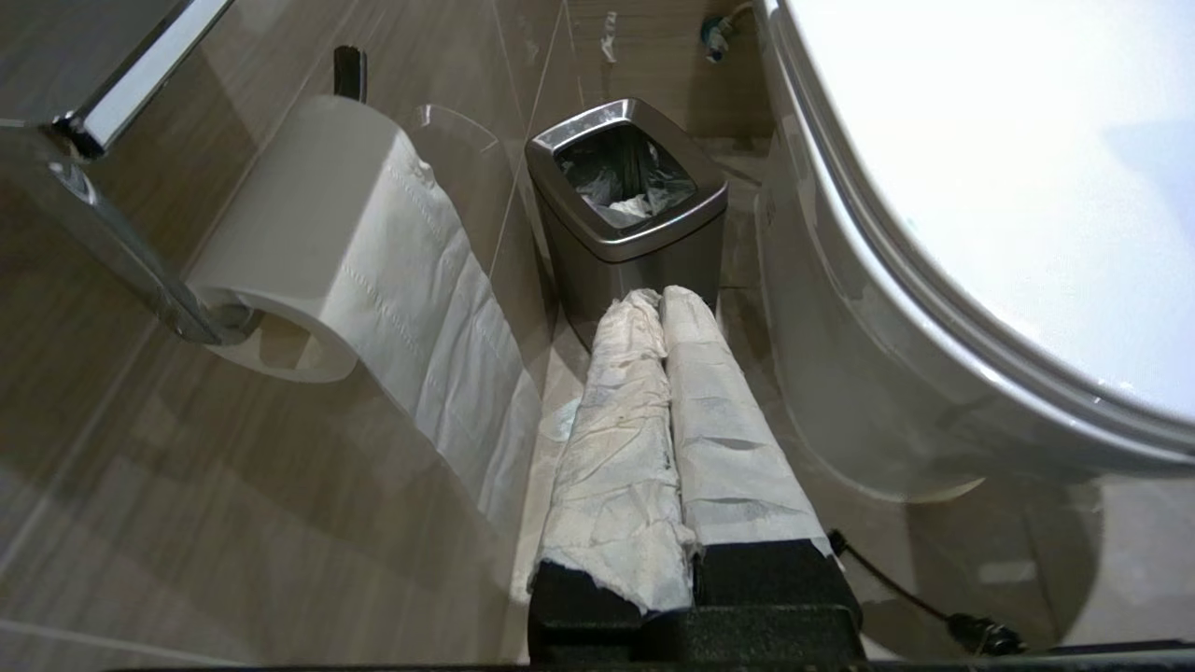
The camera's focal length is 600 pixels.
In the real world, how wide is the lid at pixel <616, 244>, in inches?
7.3
